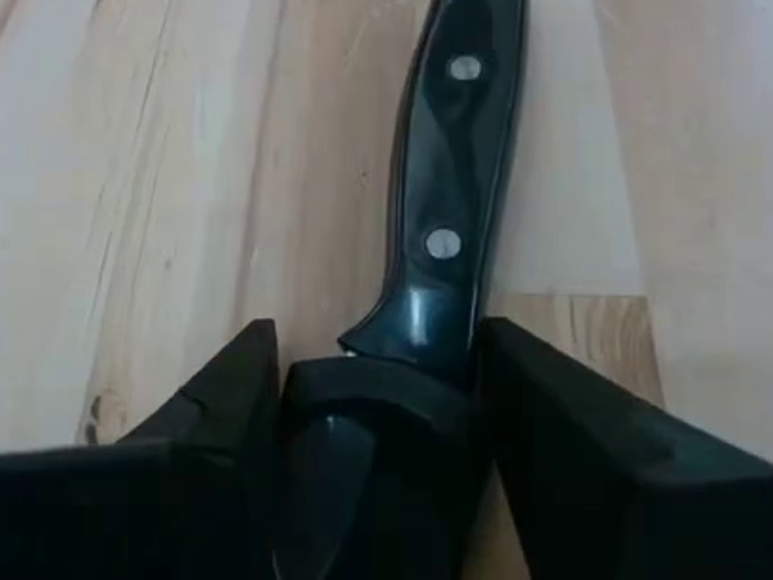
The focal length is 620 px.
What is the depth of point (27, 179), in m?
0.11
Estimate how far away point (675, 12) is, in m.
0.11
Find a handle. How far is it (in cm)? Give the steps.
Location: (451, 150)
Opposite edges: (397, 127), (510, 147)
Span in pixels = √((510 − 397)² + (147 − 127)²) = 115 px
Physical span ≈ 1.9 cm
Depth = focal length × physical span / span in pixels = 620 × 1.9 / 115 = 10.2 cm
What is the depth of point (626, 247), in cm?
9.3
